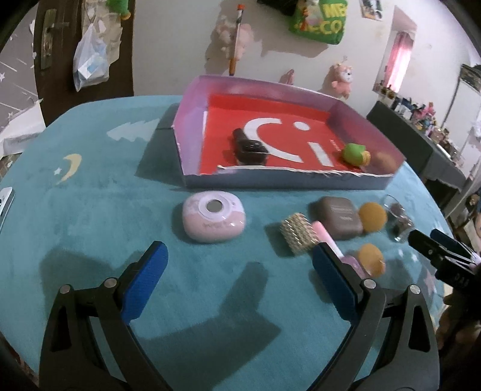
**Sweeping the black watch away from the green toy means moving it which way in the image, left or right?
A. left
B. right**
A. left

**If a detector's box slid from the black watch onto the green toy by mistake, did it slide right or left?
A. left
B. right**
B. right

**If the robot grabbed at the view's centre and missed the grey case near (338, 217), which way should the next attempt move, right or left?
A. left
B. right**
B. right

